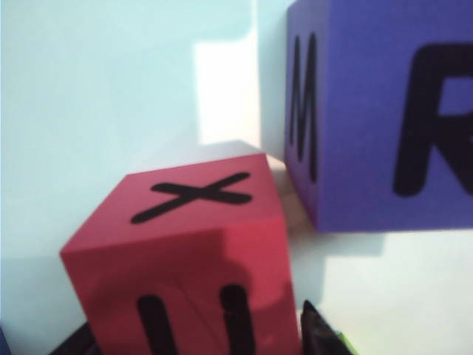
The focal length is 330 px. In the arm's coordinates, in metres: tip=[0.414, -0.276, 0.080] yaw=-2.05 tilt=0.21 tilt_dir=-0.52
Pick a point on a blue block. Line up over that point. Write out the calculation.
Blue block: at (378, 154)
Where the gripper would land: (209, 312)
Gap right in the picture: about 0.036 m
Gap up in the picture: about 0.049 m
Picture right, in the arm's axes = (cos(yaw), sin(yaw)) = (cos(-2.05), sin(-2.05)) = (-0.461, -0.887)
Picture up, in the arm's axes = (-sin(yaw), cos(yaw)) = (0.887, -0.461)
Move = gap right * picture right + gap up * picture up = 0.036 * (-0.461, -0.887) + 0.049 * (0.887, -0.461) = (0.027, -0.055) m
Goal = tip + move = (0.414, -0.276) + (0.027, -0.055) = (0.441, -0.331) m
Distance to move = sqrt(0.027^2 + (-0.055)^2) = 0.061 m
Lined up already (within 0.02 m)? 0.061 >= 0.02, so no
